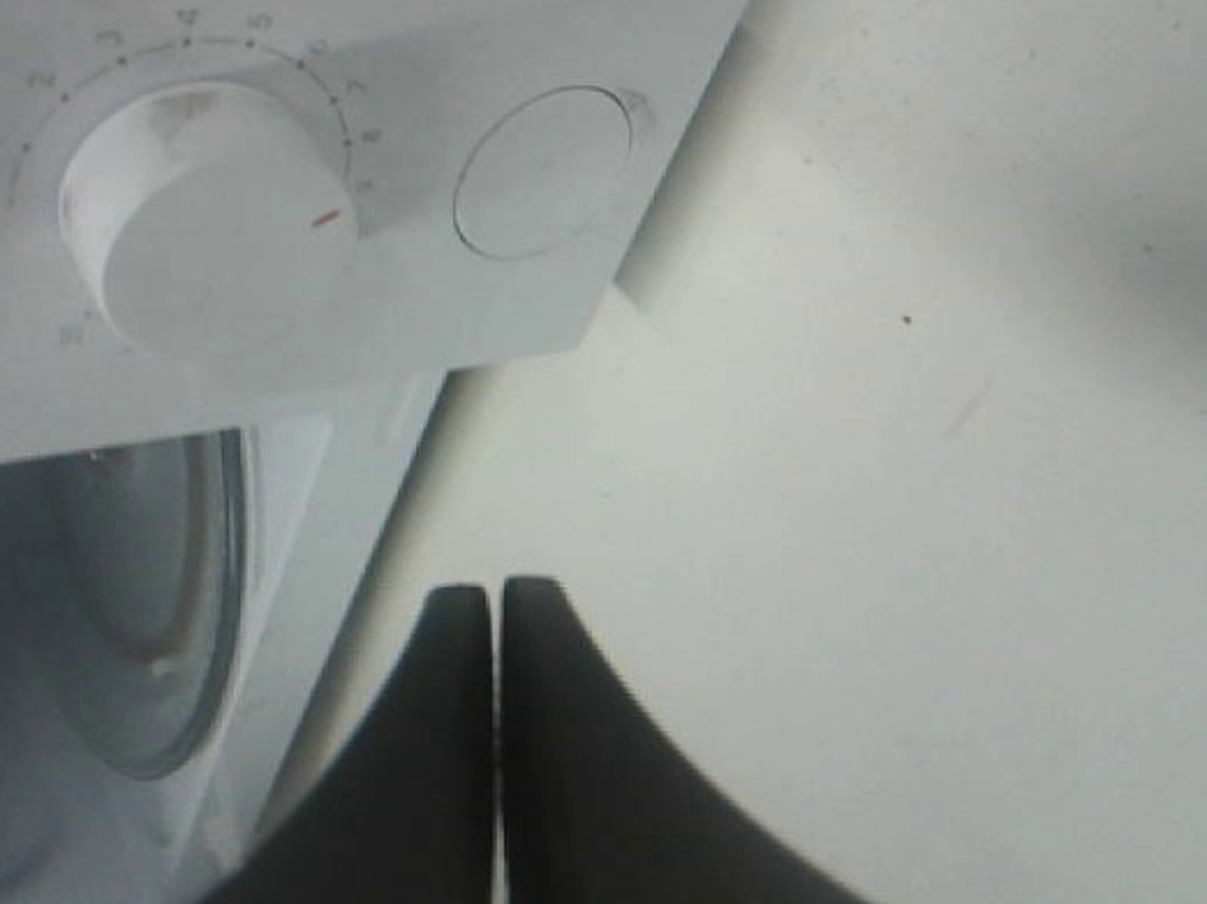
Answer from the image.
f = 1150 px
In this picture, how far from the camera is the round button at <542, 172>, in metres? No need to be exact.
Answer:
Approximately 0.17 m
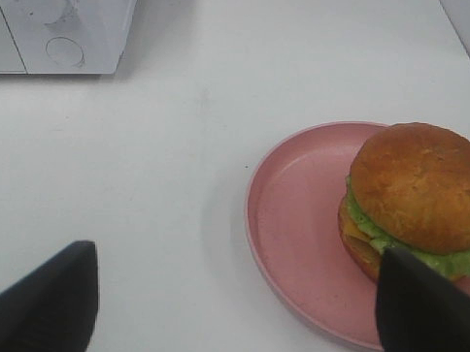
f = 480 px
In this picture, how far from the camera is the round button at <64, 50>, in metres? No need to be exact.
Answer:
Approximately 0.48 m
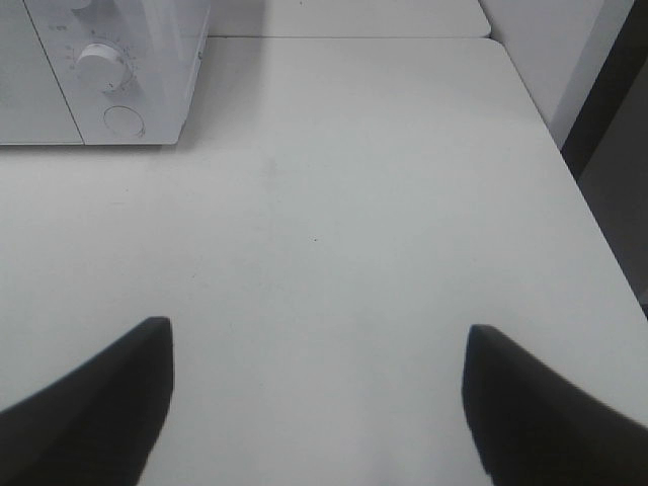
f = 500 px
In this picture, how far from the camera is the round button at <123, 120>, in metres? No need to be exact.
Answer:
Approximately 0.48 m
